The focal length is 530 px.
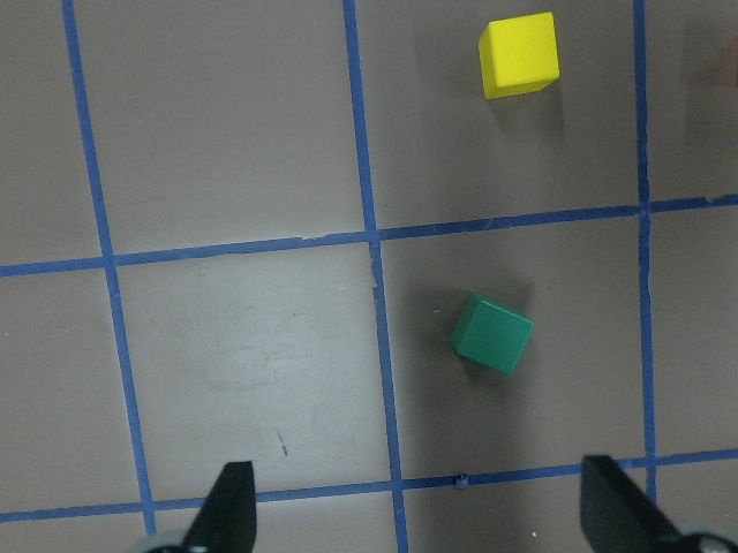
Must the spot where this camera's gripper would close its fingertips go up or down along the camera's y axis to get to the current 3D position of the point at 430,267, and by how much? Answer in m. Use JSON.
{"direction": "up", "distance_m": 0.065}

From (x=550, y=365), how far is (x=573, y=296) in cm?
6.7

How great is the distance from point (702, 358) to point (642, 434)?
3.53 inches

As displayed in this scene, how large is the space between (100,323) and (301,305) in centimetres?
18.6

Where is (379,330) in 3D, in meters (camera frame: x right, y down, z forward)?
(0.005, 0.050, 0.491)

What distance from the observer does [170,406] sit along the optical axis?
502 millimetres

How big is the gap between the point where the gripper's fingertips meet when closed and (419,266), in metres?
0.330

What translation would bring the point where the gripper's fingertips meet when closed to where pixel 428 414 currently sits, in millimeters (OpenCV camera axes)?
(39, 72, 340)

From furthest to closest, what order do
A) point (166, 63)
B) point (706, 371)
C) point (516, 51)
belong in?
point (706, 371)
point (166, 63)
point (516, 51)

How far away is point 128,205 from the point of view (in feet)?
1.566

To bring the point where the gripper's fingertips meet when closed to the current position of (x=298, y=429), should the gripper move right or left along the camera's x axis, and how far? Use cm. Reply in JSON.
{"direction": "left", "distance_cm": 8.4}

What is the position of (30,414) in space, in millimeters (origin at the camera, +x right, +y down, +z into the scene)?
(-326, 132, 504)

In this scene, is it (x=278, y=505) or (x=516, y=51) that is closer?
(x=516, y=51)

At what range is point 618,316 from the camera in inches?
19.17

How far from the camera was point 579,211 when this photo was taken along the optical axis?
475mm

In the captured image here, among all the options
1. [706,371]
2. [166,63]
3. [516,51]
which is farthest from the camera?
[706,371]

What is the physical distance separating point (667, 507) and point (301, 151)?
48.2 cm

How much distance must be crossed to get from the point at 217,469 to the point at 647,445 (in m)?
0.409

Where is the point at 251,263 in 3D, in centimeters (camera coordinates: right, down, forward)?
(-11.1, -1.1, 48.3)

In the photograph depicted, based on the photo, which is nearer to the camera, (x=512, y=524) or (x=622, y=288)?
(x=622, y=288)

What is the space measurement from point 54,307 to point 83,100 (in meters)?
0.188

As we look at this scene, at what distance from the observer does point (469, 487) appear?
51.0 centimetres

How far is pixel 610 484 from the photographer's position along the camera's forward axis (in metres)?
0.127

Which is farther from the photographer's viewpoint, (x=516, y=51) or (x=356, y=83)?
(x=356, y=83)

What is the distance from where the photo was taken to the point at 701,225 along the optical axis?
0.475 metres

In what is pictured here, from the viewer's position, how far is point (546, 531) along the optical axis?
51.6 cm

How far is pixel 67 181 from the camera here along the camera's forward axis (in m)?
0.475
